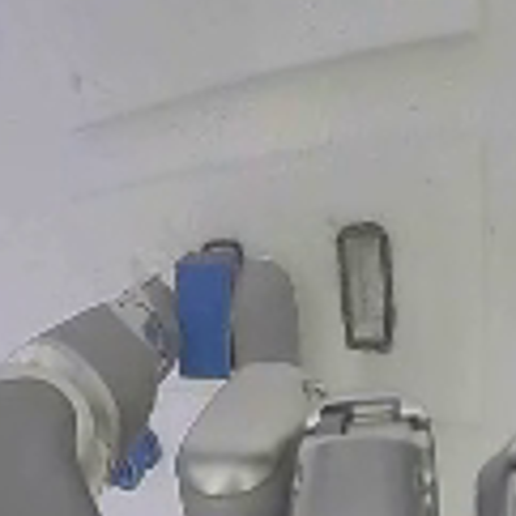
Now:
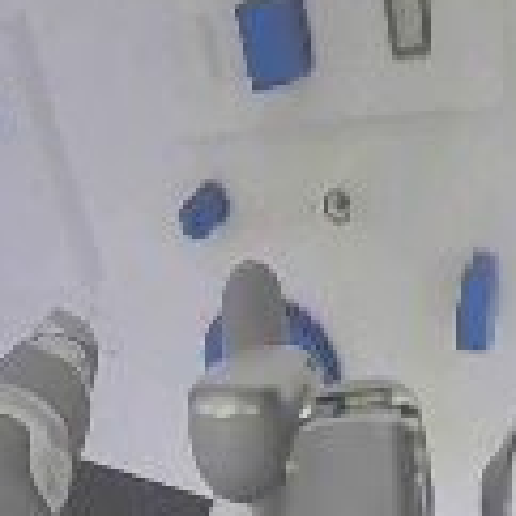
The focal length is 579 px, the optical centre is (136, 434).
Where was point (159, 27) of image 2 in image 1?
[88, 259]
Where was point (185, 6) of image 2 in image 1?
[115, 244]
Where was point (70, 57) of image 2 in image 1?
out of view
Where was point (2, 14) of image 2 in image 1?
out of view
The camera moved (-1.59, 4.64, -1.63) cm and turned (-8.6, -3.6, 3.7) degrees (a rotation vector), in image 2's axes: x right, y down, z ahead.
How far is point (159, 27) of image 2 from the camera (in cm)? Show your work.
In image 1: (88, 259)
Lens distortion: too large to triangulate
Depth ≈ 18.7 cm
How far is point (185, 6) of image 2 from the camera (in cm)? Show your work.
In image 1: (115, 244)
Lens distortion: too large to triangulate
Depth ≈ 17.5 cm
